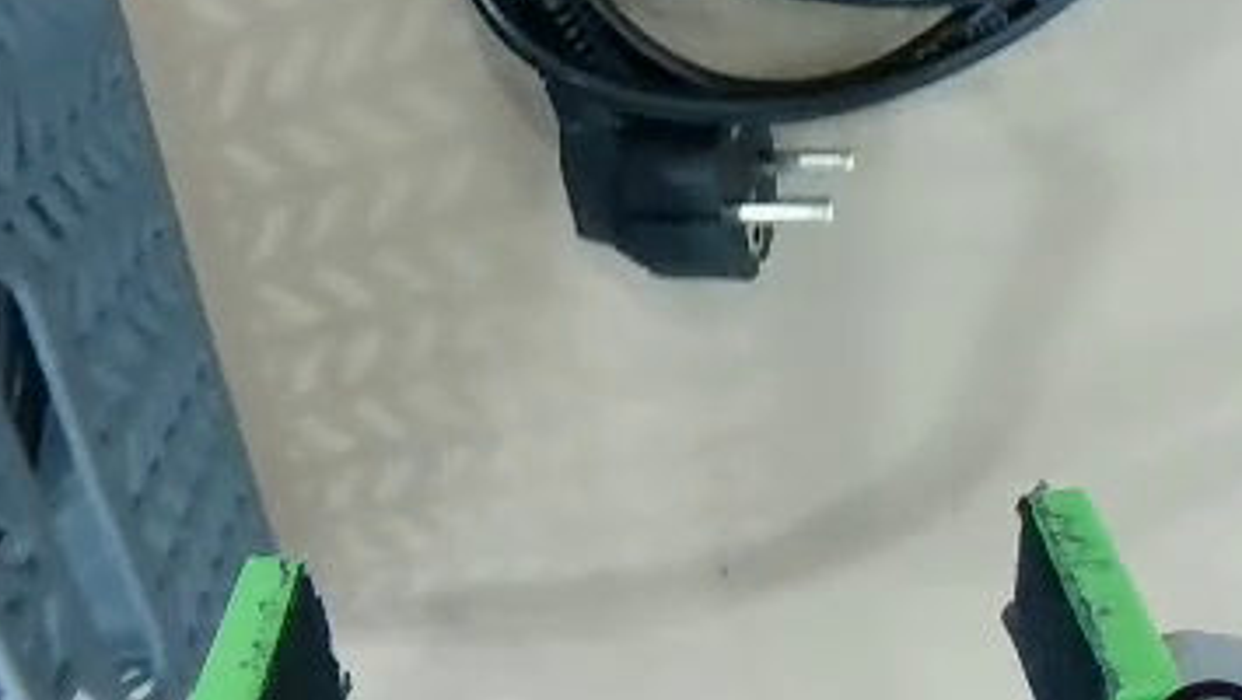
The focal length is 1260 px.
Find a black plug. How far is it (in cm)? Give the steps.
Position in the image: (683, 197)
Edges: (564, 180), (831, 219)
Span in pixels = sqrt((831 - 564)^2 + (219 - 180)^2) = 270 px
True span: about 5.2 cm
Depth = focal length * true span / span in pixels = 1260 * 5.2 / 270 = 24.3 cm
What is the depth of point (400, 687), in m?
0.31
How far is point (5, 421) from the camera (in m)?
0.17
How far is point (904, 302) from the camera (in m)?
0.28
